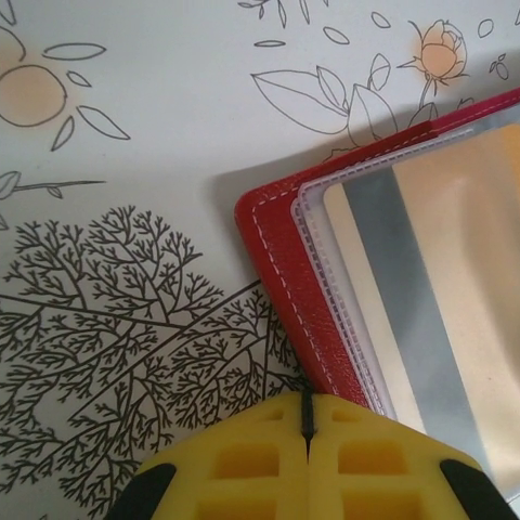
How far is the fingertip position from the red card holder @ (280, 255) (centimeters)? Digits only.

3.6

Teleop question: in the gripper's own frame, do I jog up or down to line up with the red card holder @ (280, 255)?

up

